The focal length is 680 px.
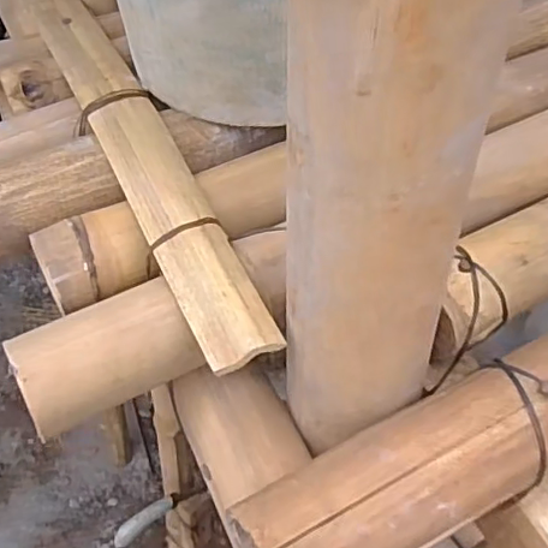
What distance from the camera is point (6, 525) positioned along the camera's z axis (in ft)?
7.437

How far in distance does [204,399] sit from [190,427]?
0.023 meters

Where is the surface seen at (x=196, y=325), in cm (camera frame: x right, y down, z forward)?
(-4.2, 2.6, 35.8)

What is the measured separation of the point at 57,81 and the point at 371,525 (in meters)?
0.375

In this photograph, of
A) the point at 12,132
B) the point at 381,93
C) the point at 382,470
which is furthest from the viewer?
the point at 12,132

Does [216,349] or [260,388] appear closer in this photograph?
[216,349]

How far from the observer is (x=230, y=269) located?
375 millimetres

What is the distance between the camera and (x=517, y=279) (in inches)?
16.50

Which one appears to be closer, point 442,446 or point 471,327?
point 442,446

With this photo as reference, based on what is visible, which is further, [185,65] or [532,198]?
[532,198]

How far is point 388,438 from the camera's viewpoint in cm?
35.5

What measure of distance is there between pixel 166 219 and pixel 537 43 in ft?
1.213

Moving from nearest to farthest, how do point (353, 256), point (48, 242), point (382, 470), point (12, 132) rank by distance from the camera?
point (353, 256), point (382, 470), point (48, 242), point (12, 132)

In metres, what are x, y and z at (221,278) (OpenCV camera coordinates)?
(-0.030, 0.001, 0.370)

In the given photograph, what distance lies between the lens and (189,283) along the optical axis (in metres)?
0.373

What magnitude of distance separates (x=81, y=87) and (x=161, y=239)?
0.158 metres

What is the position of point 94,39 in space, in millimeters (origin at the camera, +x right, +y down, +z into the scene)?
(-147, -192, 519)

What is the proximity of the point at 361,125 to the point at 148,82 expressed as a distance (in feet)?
0.911

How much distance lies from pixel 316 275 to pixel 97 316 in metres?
0.129

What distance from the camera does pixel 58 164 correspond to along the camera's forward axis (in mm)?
422

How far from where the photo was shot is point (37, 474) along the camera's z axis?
242.0 centimetres

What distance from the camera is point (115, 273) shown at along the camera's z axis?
40.2cm

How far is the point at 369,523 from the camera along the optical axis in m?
0.331
